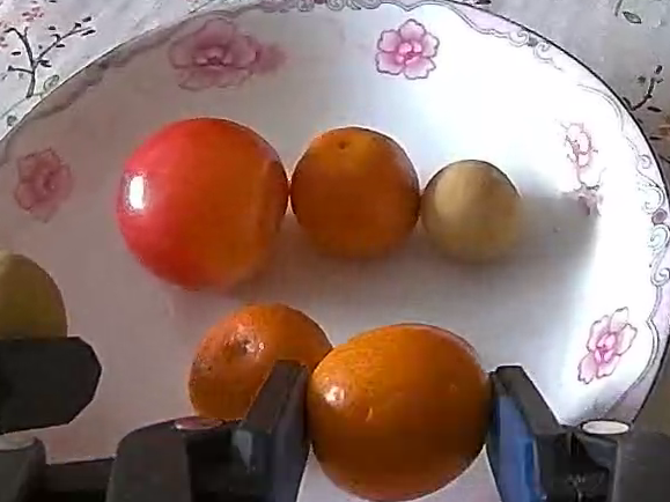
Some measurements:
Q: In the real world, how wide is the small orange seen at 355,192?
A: 1.2 inches
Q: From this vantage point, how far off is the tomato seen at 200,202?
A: 7.7 inches
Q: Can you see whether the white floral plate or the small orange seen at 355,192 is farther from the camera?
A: The white floral plate
